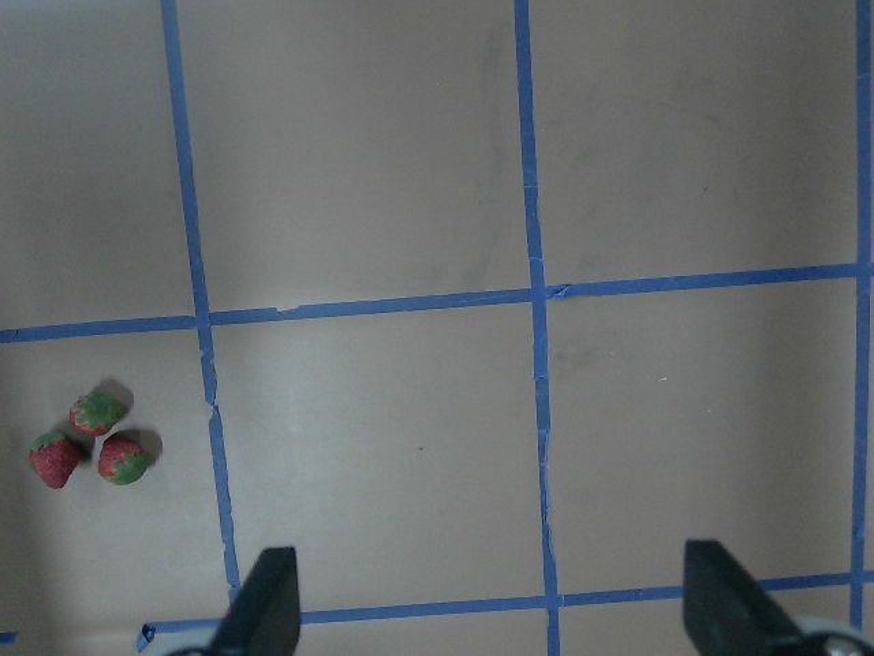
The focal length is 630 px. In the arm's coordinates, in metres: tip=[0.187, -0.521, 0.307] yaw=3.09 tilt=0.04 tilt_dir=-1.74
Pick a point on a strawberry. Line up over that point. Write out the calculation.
Strawberry: pixel (56, 454)
Spot straight below the gripper: (458, 381)
Offset right in the image: about -0.286 m
Offset up in the image: about -0.043 m
Image right, in the arm's axes = (cos(yaw), sin(yaw)) = (cos(3.09), sin(3.09)) = (-0.999, 0.052)
Image up, in the arm's axes = (-sin(yaw), cos(yaw)) = (-0.052, -0.999)
Move = offset right * image right + offset up * image up = -0.286 * (-0.999, 0.052) + (-0.043) * (-0.052, -0.999) = (0.288, 0.028) m
New position = tip + move = (0.187, -0.521) + (0.288, 0.028) = (0.475, -0.493) m
Length of the move = sqrt(0.288^2 + 0.028^2) = 0.289 m
Lined up to begin with (within 0.02 m)? 0.289 >= 0.02, so no
